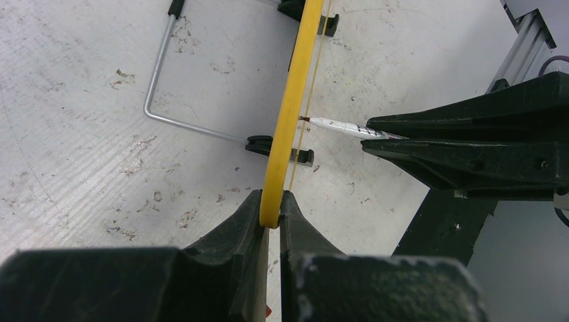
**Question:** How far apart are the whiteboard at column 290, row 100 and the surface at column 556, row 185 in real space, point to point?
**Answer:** ~17.2 centimeters.

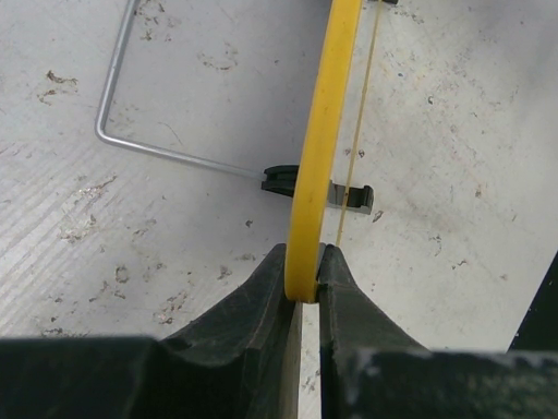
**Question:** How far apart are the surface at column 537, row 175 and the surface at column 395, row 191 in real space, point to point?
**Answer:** ~14.9 centimeters.

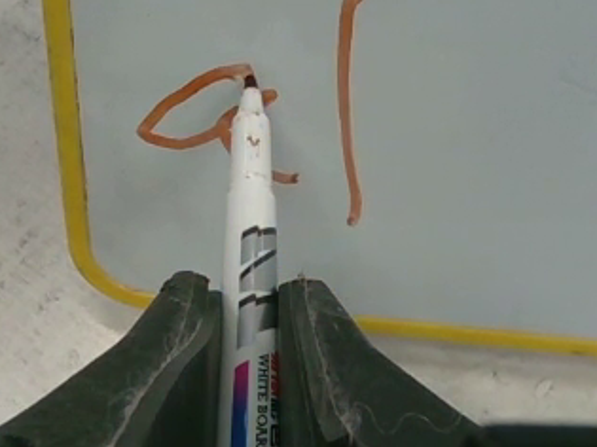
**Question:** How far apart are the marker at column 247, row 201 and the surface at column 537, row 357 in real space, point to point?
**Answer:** ~13.3 centimeters.

